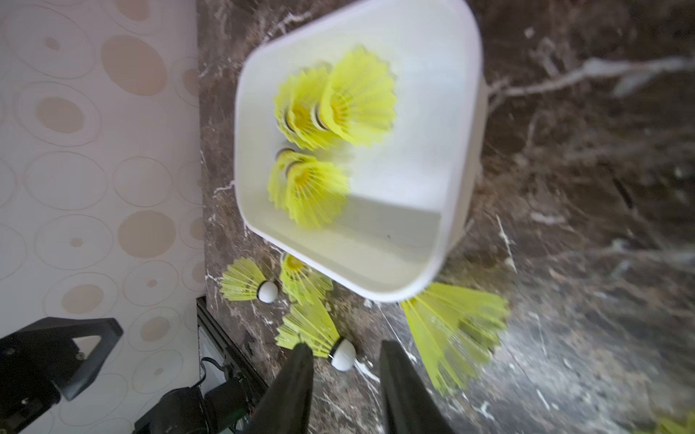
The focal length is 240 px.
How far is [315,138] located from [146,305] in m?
0.624

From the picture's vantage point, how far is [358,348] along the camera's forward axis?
0.834 ft

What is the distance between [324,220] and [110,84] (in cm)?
56.9

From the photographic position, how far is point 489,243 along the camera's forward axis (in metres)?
0.164

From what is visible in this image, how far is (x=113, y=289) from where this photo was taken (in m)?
0.533

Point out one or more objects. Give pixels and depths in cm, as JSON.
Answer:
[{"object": "white-tipped shuttlecock", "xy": [312, 331], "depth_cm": 24.6}]

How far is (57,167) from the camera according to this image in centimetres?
45.2

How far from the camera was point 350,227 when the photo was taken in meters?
0.241

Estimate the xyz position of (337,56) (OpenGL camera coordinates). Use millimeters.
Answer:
(-7, 122, -200)

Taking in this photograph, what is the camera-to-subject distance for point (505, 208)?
15.6 cm

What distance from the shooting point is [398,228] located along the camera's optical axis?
0.207 m

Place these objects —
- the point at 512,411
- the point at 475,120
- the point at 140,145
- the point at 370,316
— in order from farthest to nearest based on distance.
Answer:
the point at 140,145
the point at 370,316
the point at 512,411
the point at 475,120

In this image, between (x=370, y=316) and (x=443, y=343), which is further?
(x=370, y=316)

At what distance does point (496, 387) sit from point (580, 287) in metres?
0.084

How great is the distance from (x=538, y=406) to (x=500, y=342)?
0.122 ft

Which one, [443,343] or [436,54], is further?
[436,54]

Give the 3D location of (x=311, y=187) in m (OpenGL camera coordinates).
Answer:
(-0.035, 0.026, -0.240)

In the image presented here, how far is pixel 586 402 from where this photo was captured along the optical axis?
0.444 feet
